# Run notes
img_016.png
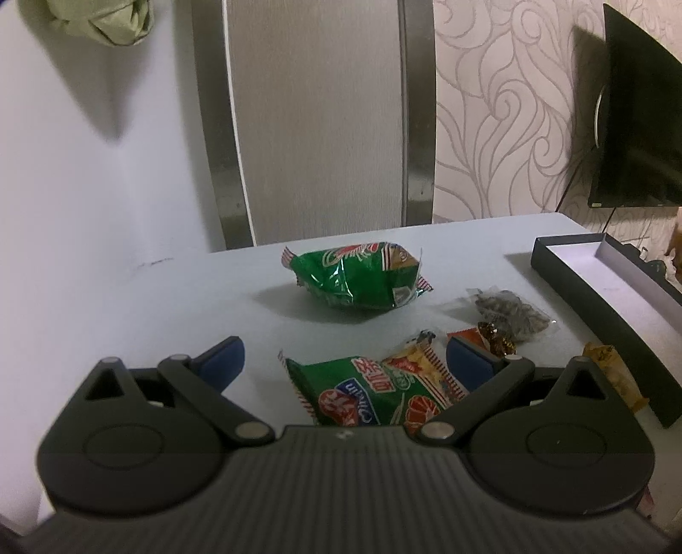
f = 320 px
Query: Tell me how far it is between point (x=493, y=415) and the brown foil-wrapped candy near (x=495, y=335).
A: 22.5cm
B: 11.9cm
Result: A
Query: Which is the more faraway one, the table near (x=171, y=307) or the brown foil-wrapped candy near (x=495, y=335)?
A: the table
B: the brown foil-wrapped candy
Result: A
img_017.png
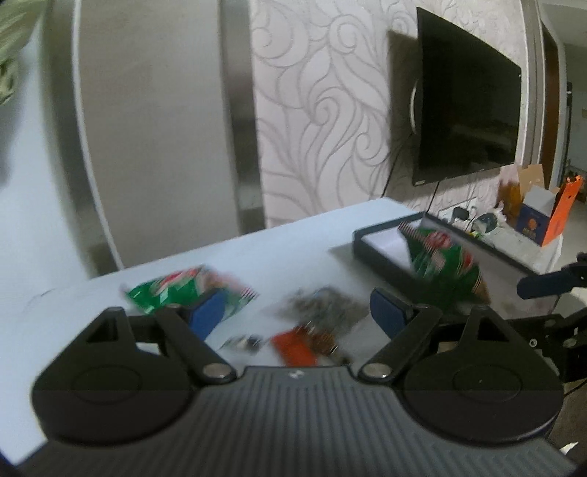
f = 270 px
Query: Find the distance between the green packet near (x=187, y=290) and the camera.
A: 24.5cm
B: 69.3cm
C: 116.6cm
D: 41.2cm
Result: A
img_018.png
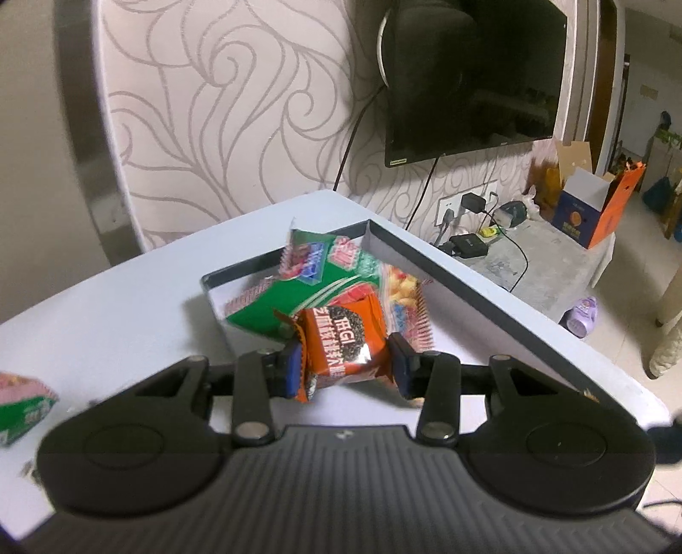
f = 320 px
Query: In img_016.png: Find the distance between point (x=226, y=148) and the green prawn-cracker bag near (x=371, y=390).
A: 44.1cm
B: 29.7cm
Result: A
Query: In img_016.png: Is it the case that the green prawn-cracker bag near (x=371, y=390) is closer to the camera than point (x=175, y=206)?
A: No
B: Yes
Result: B
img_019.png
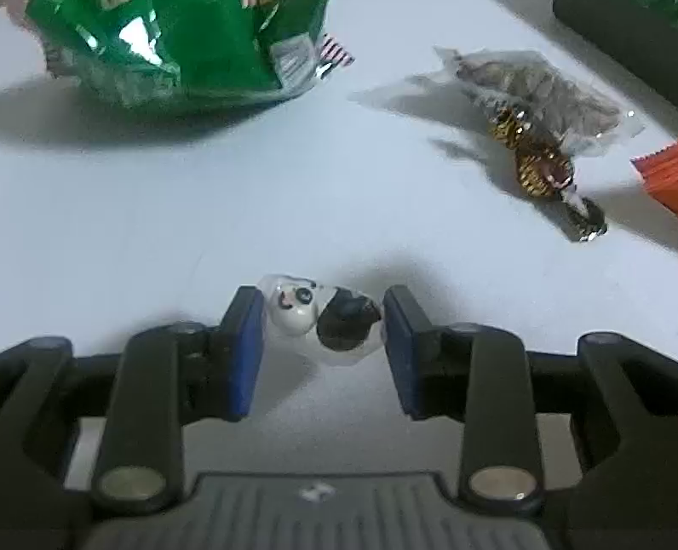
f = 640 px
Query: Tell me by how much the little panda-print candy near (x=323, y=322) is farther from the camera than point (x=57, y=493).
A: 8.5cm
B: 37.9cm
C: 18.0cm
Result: A
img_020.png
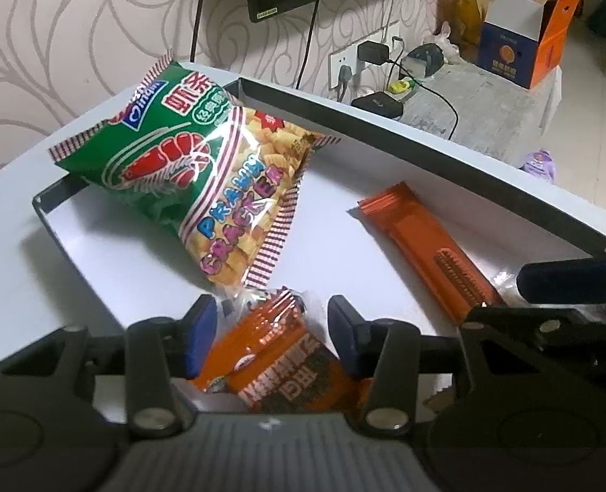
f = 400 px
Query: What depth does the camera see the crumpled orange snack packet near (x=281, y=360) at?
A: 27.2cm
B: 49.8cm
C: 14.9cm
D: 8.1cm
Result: C
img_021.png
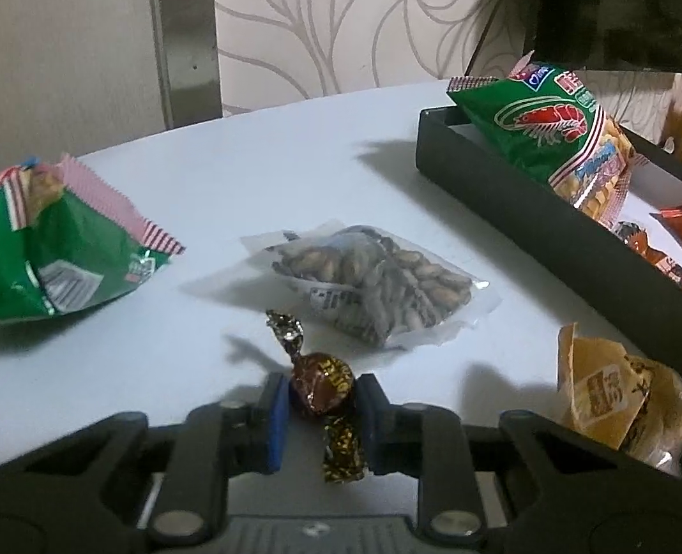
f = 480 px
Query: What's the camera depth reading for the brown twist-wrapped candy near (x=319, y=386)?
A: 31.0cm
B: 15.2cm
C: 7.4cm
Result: B
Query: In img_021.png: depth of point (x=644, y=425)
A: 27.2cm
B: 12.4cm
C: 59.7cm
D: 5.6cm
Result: B
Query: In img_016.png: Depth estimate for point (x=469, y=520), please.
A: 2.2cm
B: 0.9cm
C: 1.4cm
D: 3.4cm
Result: D
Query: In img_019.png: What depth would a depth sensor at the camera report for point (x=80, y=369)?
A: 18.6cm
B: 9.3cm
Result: B
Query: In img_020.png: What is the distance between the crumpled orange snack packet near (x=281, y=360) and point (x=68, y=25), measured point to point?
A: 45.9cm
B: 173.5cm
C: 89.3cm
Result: A
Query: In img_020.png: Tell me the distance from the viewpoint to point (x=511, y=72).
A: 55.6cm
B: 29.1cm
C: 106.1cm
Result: C
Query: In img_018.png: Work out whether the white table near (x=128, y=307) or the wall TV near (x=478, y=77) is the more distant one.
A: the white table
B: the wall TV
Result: B
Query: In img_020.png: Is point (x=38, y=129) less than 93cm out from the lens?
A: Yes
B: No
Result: A
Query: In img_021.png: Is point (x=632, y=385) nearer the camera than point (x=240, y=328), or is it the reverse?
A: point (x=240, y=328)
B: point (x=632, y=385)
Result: B
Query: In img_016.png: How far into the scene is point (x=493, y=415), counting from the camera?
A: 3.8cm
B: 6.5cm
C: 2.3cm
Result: B
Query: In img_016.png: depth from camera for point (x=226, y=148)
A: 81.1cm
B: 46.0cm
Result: B
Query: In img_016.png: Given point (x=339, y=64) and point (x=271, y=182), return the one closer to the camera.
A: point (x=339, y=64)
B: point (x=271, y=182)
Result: A
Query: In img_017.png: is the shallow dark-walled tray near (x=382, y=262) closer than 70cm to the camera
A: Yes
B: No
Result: A
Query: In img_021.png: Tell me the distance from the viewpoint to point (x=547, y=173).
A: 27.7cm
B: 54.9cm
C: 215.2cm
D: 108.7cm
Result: A
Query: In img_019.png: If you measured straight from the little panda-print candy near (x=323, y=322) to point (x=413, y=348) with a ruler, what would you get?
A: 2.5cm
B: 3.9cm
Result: B
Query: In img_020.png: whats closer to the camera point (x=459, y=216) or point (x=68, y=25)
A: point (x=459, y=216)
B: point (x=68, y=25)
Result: A
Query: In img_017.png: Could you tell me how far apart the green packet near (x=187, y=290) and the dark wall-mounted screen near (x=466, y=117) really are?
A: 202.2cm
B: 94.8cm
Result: B
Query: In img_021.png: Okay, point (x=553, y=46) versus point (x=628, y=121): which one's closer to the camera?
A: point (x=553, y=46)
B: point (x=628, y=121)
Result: A
